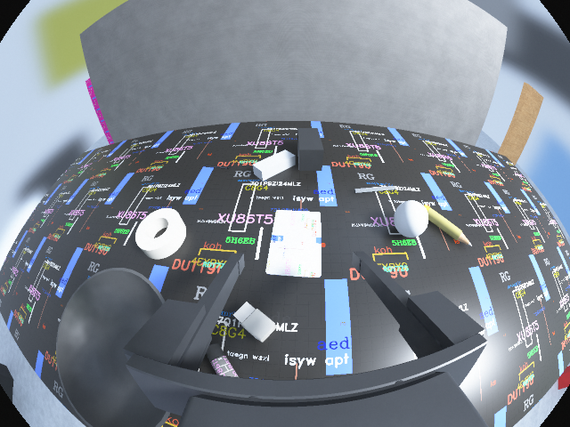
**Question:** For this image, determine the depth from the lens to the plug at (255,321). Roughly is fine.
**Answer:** 15 cm

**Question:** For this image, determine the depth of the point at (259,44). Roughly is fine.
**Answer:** 44 cm

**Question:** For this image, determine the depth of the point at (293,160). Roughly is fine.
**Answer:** 31 cm

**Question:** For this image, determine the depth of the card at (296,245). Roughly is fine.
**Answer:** 22 cm

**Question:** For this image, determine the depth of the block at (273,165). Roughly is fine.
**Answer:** 29 cm

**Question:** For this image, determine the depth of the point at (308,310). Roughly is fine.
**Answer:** 17 cm

